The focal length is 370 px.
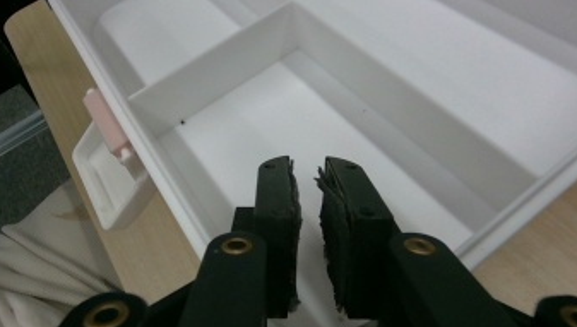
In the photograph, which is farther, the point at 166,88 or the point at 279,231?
the point at 166,88

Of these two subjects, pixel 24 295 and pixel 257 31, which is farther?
pixel 24 295

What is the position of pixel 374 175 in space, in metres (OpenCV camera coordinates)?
(0.029, 0.004, 0.128)

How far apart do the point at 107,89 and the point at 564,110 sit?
15.7 centimetres

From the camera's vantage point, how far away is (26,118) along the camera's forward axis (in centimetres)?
119.3

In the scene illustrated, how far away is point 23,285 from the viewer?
293mm

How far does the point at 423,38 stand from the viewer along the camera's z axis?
0.155m

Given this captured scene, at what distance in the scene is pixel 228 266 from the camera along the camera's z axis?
6.2 centimetres

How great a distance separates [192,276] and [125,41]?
0.140 meters

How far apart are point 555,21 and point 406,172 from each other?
0.272 feet

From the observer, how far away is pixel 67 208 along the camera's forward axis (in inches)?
13.72

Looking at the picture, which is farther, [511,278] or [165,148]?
[511,278]

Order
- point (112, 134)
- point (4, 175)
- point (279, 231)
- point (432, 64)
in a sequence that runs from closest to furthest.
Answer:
point (279, 231)
point (112, 134)
point (432, 64)
point (4, 175)

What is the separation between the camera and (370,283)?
73 millimetres

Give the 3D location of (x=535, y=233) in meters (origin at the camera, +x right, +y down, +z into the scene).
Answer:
(0.137, 0.039, 0.211)

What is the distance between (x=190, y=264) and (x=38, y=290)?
6.20 inches

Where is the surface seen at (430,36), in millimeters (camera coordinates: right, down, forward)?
(58, -52, 155)

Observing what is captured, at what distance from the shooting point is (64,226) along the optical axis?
33.8 cm

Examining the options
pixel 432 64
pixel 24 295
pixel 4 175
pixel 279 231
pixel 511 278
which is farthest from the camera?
pixel 4 175

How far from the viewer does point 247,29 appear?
143 mm

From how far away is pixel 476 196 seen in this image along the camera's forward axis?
118 mm

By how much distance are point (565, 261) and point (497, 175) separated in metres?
0.133

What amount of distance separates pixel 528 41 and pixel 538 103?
1.20 inches
